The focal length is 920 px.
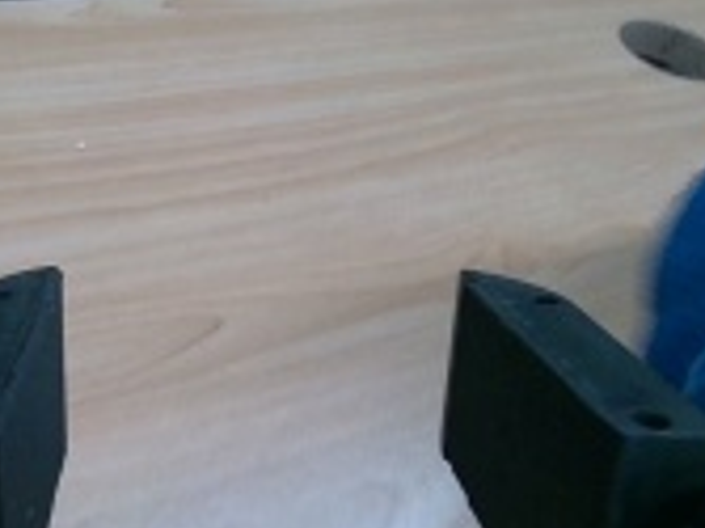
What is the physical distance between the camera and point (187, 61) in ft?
1.11

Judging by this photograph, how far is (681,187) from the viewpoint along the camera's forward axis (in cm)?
36.5

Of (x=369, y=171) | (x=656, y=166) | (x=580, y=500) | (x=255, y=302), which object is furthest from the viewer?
(x=656, y=166)

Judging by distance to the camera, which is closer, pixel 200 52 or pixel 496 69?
pixel 200 52

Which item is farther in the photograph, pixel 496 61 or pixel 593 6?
pixel 593 6

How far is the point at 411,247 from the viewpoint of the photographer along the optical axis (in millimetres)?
298

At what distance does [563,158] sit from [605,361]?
0.915ft

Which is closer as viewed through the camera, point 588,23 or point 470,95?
point 470,95

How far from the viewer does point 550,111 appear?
38.1cm

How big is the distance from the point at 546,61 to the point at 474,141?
0.08m

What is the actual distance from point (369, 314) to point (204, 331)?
0.05 meters

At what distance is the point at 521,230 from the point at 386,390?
0.09 meters

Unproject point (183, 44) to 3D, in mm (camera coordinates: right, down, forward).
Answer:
(-65, -84, 346)

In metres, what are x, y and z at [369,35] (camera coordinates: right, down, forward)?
(0.005, -0.093, 0.387)

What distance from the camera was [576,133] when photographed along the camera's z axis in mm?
374

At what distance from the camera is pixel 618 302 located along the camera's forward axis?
1.009 ft

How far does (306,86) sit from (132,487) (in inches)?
7.41

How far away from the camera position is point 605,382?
8.5 centimetres

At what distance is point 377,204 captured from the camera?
308mm

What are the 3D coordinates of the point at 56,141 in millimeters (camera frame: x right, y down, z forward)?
(-95, -40, 284)

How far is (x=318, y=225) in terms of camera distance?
29.2 centimetres

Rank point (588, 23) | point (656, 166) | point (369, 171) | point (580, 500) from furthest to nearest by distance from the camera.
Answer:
1. point (588, 23)
2. point (656, 166)
3. point (369, 171)
4. point (580, 500)

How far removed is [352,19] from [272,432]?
22.1cm
